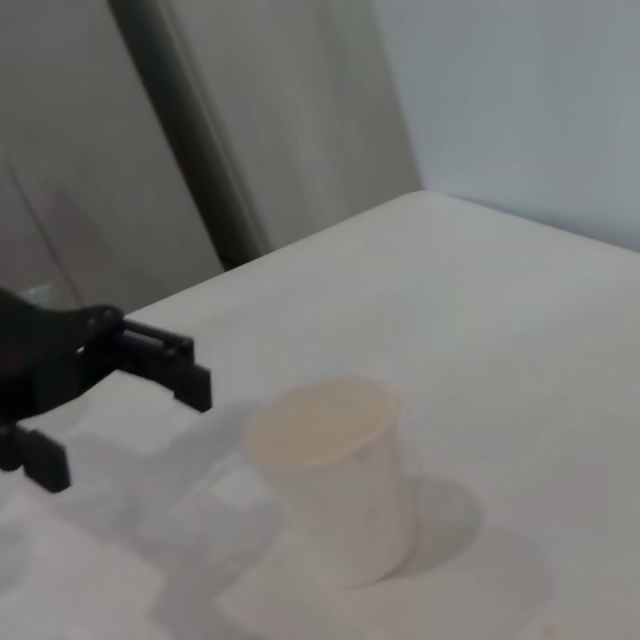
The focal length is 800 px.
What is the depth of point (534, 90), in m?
0.649
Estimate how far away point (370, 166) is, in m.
1.329
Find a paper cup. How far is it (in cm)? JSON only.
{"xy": [334, 480], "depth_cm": 34.3}
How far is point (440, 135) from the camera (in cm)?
78.7
